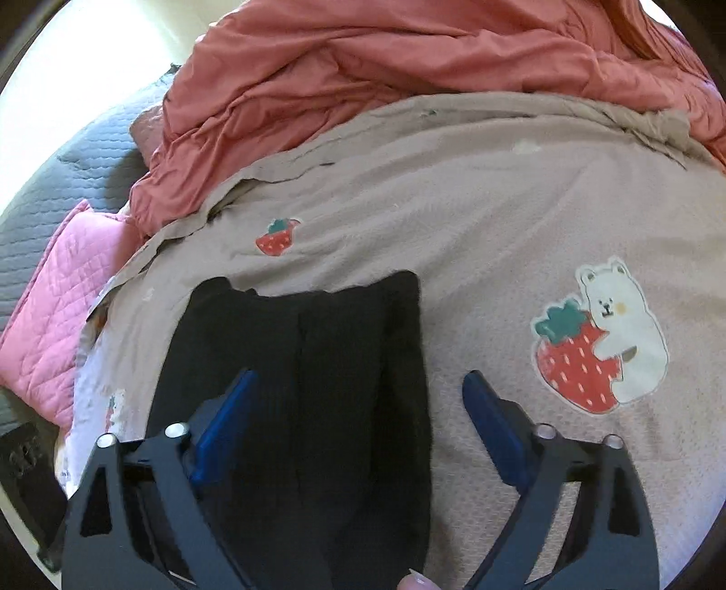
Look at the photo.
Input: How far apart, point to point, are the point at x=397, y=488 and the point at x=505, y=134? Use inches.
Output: I get 12.5 inches.
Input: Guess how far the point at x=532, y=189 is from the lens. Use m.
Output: About 0.189 metres.
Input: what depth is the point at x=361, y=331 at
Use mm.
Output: Estimated at 142 millimetres.
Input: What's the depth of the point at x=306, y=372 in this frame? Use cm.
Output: I'd say 13.7 centimetres.
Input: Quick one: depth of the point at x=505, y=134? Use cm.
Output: Close to 22.7 centimetres.
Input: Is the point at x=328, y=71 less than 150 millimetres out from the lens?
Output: No
